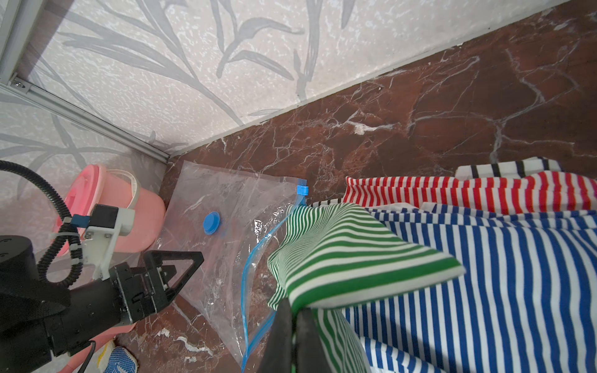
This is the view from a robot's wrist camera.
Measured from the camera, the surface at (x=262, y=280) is 37.8 cm away.
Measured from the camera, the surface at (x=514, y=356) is 17.2 cm away.
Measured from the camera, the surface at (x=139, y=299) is 24.3 cm away.
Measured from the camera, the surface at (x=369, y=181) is 29.3 cm away.
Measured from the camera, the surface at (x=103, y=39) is 41.9 cm away.
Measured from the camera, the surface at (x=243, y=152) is 53.7 cm away.
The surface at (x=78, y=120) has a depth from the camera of 59.6 cm.
